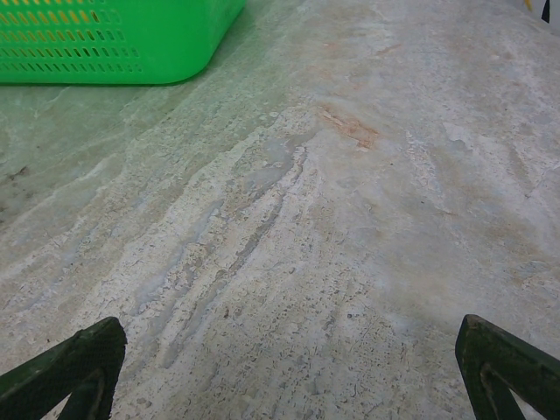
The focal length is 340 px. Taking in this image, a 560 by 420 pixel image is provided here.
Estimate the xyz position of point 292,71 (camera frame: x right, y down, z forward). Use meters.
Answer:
(0.007, -0.106, 0.260)

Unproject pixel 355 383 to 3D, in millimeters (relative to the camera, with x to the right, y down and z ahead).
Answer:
(24, 58, 114)

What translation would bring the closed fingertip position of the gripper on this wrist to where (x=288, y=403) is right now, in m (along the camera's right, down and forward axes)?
(0.000, 0.029, 0.017)

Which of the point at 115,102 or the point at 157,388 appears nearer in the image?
the point at 157,388

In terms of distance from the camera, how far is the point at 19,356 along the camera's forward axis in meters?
0.129

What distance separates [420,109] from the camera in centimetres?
21.4

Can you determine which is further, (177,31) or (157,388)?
(177,31)

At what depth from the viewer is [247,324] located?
5.14 inches

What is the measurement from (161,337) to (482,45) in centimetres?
30.1

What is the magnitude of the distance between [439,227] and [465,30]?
224 mm

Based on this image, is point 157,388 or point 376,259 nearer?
point 157,388

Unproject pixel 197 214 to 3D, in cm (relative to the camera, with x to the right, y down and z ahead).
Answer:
(-4.3, 0.2, 17.0)

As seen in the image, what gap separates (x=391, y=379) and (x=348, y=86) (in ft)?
0.625

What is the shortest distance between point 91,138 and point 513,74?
288 millimetres

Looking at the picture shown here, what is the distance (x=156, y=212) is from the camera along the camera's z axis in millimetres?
173

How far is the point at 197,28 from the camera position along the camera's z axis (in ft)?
0.770

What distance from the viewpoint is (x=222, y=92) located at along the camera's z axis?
0.247 metres

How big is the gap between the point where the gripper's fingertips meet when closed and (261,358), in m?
0.034

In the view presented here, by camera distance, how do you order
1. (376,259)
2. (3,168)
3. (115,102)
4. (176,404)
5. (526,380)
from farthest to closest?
(115,102), (3,168), (376,259), (176,404), (526,380)

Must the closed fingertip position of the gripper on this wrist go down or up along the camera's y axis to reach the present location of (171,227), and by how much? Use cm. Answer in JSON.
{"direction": "up", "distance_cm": 2.7}

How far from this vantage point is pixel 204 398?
11.4 centimetres

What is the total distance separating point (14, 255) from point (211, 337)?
110 millimetres

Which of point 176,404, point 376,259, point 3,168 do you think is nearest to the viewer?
point 176,404

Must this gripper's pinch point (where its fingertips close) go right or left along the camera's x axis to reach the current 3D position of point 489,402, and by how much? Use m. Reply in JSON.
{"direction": "right", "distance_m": 0.047}

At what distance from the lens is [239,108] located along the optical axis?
231mm

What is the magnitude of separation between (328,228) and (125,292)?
9.2 cm

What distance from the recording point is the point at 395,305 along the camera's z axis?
0.131 metres
